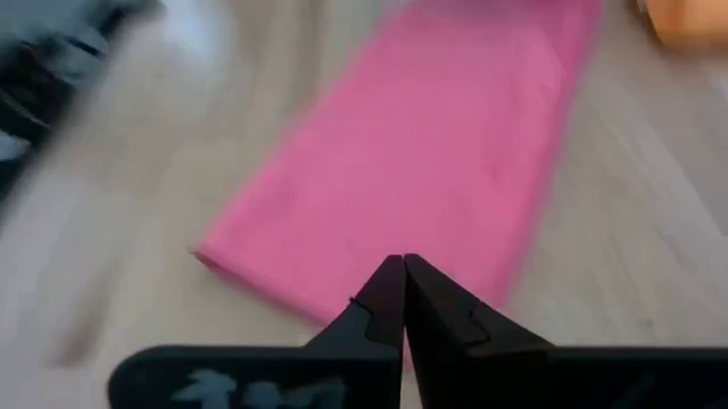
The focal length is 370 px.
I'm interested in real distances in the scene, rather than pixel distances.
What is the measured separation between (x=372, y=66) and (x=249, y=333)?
0.19 m

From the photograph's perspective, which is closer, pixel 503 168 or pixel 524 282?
pixel 524 282

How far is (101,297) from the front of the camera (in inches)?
7.01

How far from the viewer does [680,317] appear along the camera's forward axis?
0.14 m

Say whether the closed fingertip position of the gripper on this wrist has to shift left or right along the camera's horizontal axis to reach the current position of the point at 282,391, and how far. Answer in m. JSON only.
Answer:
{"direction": "left", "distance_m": 0.019}

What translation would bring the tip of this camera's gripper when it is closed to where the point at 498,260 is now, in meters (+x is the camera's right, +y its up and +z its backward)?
(0.050, -0.006, -0.057)

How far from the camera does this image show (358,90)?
0.797ft

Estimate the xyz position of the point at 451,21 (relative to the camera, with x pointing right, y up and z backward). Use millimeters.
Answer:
(65, 140, -278)

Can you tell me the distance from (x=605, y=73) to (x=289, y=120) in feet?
0.66

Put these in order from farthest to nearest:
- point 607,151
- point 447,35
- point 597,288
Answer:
1. point 447,35
2. point 607,151
3. point 597,288

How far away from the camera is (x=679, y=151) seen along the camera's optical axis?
0.19 meters

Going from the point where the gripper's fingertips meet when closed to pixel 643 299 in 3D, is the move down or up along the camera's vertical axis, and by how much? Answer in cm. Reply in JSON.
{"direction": "down", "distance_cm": 2.0}

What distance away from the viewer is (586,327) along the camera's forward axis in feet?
0.48

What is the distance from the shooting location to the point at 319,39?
28.9 centimetres

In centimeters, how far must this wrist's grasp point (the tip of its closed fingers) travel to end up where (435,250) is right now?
6.7

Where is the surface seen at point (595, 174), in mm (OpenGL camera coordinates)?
(118, 16, -188)

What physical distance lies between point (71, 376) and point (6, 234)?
110 mm

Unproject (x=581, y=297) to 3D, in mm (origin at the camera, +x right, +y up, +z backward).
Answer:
(90, -38, -153)

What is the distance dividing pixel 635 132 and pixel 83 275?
0.991 ft

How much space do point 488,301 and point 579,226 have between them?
60 mm

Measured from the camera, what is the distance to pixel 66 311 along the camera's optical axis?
0.18 m

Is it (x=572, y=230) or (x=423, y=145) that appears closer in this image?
(x=572, y=230)

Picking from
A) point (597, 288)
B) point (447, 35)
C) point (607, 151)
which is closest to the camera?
point (597, 288)

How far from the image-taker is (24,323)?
17.5cm

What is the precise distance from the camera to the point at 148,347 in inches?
6.49

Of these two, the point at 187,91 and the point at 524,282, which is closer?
the point at 524,282

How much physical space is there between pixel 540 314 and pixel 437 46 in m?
0.19
